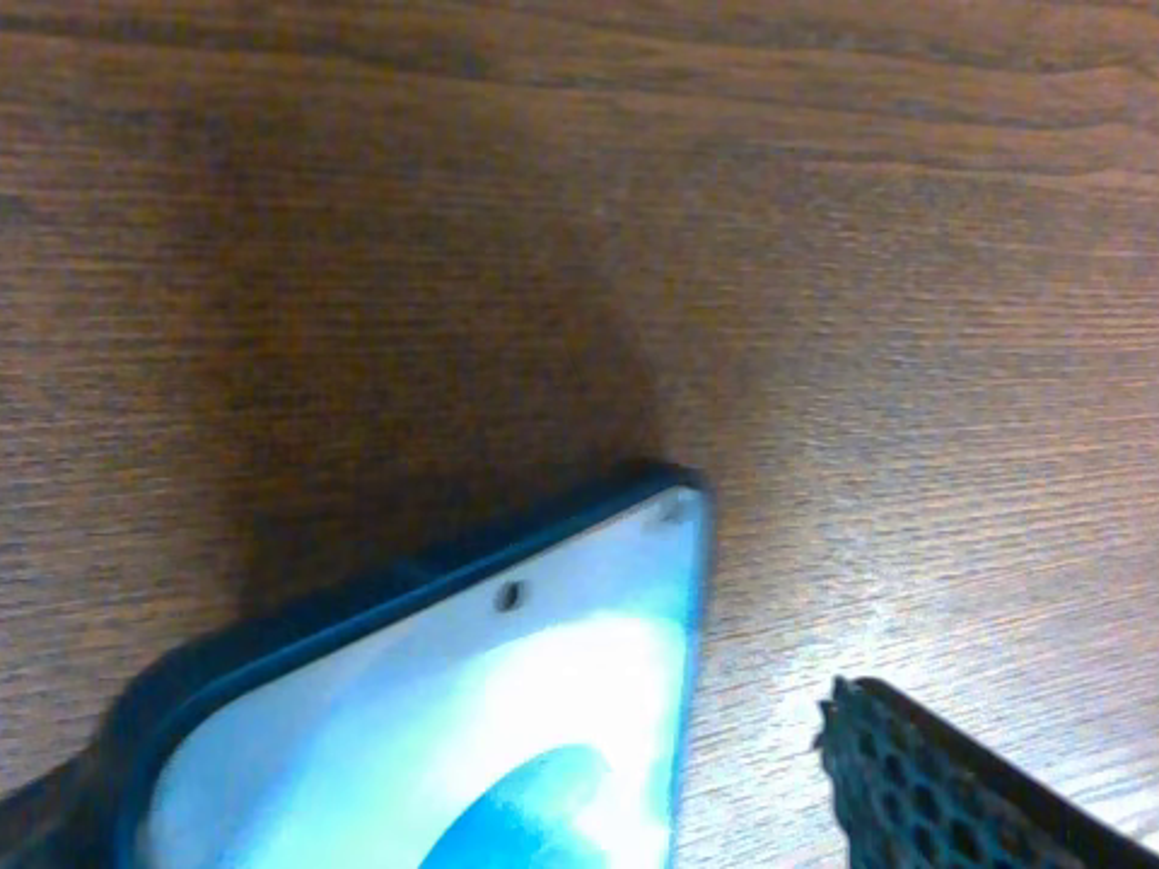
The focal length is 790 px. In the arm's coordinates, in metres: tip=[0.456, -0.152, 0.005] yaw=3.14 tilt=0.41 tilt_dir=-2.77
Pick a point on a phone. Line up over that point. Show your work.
Phone: pixel (431, 722)
Spot straight below the gripper: (553, 708)
Gap right in the picture ≈ -0.016 m
Gap up in the picture ≈ 0.003 m
Picture right, in the arm's axes = (cos(yaw), sin(yaw)) = (cos(3.14), sin(3.14)) = (-1.000, 0.002)
Picture up, in the arm's axes = (-sin(yaw), cos(yaw)) = (-0.002, -1.000)
Move = gap right · picture right + gap up · picture up = -0.016 · (-1.000, 0.002) + 0.003 · (-0.002, -1.000) = (0.016, -0.003) m
Goal = tip + move = (0.456, -0.152) + (0.016, -0.003) = (0.472, -0.155) m
Distance to move = √(0.016² + (-0.003)²) = 0.016 m
Lined up to begin with (within 0.02 m)? 0.016 < 0.02, so yes
